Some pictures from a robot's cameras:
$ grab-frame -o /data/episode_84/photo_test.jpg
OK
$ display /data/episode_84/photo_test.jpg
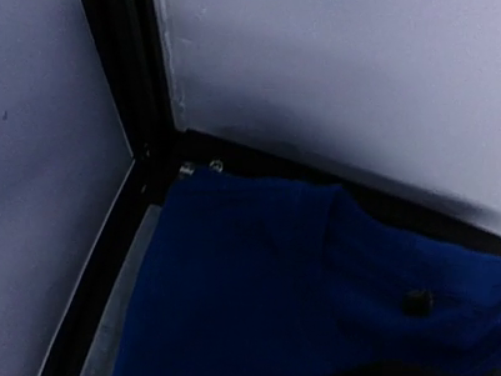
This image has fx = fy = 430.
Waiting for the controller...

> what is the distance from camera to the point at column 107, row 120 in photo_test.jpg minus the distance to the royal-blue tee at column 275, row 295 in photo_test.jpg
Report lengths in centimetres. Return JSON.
{"value_cm": 7}
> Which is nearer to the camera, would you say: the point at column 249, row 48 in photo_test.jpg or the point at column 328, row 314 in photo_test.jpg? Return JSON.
{"value": "point at column 328, row 314 in photo_test.jpg"}
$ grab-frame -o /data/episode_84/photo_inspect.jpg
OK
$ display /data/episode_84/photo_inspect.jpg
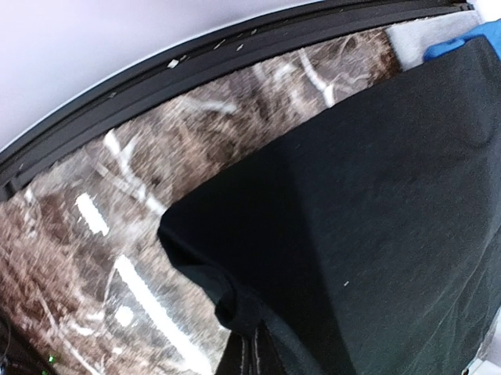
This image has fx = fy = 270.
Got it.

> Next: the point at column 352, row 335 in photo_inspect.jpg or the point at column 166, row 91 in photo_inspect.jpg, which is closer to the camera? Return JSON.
{"value": "point at column 166, row 91 in photo_inspect.jpg"}
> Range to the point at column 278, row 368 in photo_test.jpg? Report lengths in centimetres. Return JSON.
{"value_cm": 20}
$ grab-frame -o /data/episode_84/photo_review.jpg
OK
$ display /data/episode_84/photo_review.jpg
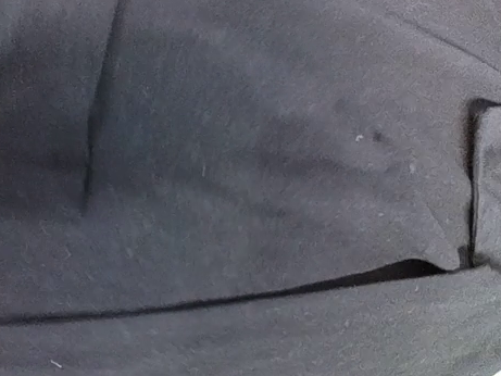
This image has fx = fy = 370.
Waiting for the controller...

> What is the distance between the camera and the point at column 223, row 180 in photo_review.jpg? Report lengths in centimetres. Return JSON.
{"value_cm": 18}
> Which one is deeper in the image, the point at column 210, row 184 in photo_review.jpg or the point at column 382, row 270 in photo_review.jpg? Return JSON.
{"value": "point at column 382, row 270 in photo_review.jpg"}
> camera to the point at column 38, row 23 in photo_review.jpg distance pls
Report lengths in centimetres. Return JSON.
{"value_cm": 15}
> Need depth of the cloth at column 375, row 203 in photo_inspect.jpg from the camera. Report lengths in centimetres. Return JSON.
{"value_cm": 22}
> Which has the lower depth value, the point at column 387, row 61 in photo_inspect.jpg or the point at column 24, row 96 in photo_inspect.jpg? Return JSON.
{"value": "point at column 24, row 96 in photo_inspect.jpg"}
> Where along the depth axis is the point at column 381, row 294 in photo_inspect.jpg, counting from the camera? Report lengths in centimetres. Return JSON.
{"value_cm": 24}
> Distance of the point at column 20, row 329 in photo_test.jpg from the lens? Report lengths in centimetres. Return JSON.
{"value_cm": 24}
